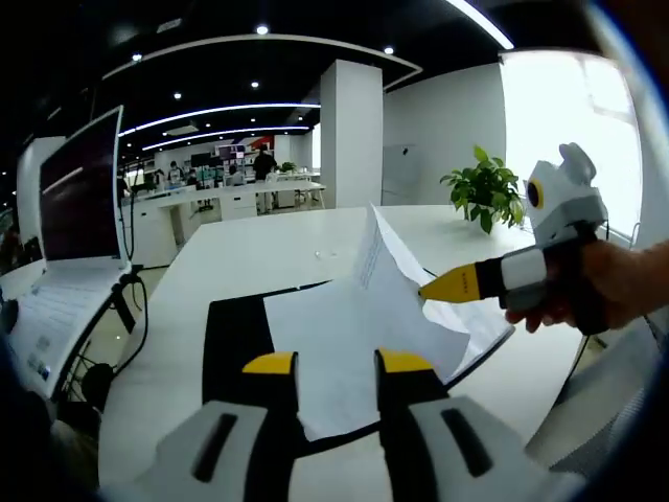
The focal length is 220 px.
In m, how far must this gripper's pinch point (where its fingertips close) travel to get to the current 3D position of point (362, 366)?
0.168

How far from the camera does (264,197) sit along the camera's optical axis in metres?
4.472

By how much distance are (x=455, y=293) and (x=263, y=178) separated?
15.058 feet

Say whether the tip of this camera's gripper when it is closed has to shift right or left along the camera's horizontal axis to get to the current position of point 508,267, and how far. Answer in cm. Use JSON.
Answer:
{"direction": "right", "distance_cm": 10.2}

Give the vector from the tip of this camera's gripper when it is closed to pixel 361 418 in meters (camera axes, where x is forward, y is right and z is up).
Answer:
(0.069, 0.022, -0.121)

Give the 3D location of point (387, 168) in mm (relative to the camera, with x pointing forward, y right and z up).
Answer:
(3692, 903, 1468)

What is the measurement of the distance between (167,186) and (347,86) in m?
4.865

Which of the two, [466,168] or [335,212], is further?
[335,212]

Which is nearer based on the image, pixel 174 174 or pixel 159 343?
pixel 159 343

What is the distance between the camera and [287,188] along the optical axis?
237.7cm

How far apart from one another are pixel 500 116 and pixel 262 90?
453.6 cm

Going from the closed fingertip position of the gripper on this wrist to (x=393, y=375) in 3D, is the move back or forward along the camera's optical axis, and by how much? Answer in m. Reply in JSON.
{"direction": "back", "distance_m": 0.033}

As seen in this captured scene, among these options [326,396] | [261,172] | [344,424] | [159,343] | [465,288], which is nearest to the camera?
[465,288]

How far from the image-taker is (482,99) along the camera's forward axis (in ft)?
5.907

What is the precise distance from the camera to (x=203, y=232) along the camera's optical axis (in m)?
0.820

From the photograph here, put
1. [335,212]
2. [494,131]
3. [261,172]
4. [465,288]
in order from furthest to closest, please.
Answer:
[261,172] > [494,131] > [335,212] > [465,288]

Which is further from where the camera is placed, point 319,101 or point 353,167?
point 319,101

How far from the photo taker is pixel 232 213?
7.121ft

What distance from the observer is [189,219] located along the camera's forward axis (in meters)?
2.895

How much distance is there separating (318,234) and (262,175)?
397.0 centimetres

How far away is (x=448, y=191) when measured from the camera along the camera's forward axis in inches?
103.97

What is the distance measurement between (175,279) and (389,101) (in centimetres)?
442.1

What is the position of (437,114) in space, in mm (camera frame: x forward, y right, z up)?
(2548, 1484, 2011)

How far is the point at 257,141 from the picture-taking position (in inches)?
231.45

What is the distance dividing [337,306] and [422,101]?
369.2 centimetres

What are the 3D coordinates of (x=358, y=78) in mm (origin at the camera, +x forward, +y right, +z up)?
(2389, 296, 2410)

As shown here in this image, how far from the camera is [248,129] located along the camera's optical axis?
557.4 cm
